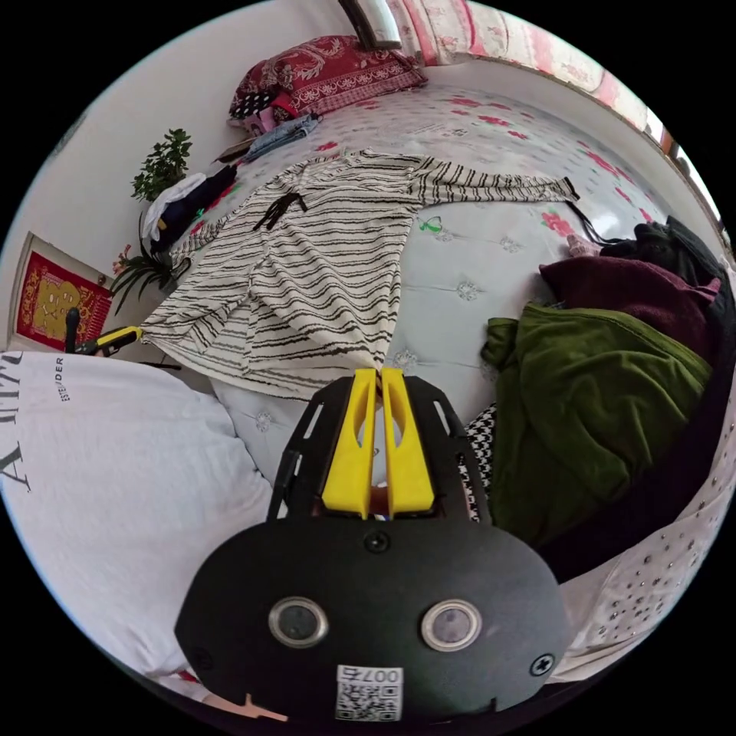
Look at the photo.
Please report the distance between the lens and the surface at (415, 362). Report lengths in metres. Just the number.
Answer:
0.353
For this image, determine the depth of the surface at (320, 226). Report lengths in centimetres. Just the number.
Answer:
47.1
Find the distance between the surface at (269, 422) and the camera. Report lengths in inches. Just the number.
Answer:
15.8
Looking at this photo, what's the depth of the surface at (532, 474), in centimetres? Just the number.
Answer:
20.1
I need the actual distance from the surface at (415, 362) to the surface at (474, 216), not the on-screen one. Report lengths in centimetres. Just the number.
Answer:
38.5
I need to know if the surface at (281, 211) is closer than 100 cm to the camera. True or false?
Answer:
True
